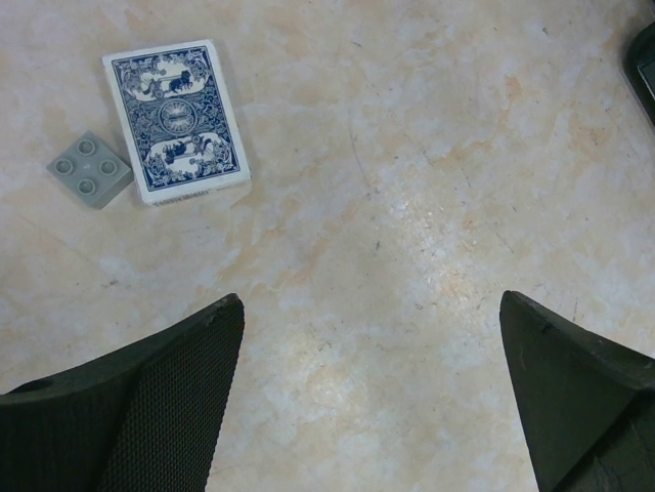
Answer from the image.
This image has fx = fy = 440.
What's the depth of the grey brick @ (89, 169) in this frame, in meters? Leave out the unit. 0.267
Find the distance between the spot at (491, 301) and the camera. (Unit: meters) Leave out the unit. 0.323
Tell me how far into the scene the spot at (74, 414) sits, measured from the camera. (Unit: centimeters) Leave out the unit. 6.8
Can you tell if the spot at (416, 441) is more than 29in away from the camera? no
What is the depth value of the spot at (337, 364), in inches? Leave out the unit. 12.0
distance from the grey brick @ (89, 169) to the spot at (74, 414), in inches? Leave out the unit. 9.2
